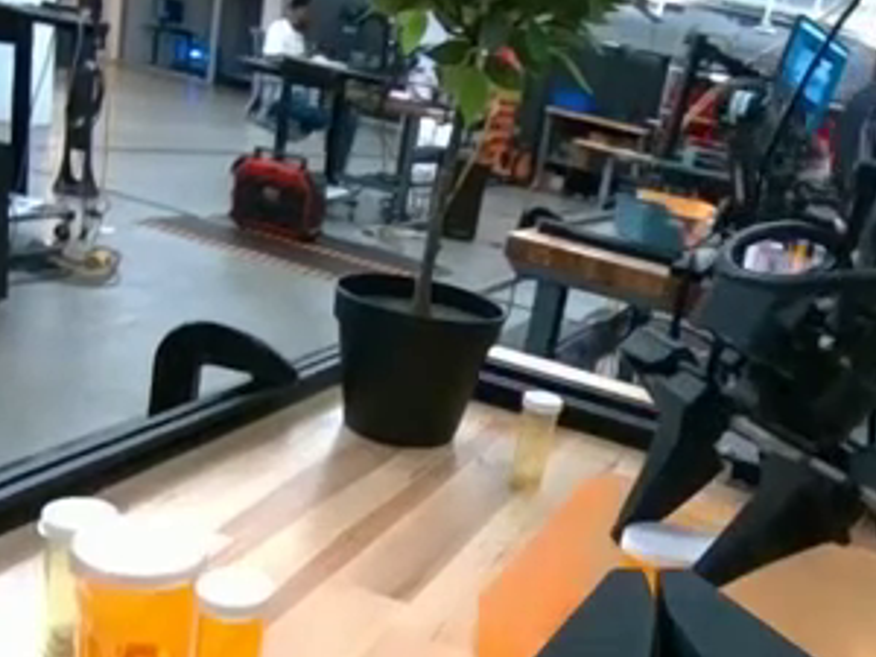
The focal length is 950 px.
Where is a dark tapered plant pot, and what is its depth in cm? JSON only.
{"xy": [413, 354], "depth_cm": 64.1}
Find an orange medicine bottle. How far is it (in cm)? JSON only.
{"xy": [232, 591], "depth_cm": 34.3}
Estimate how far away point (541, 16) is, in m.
0.587
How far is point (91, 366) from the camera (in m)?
2.965
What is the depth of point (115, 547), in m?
0.343
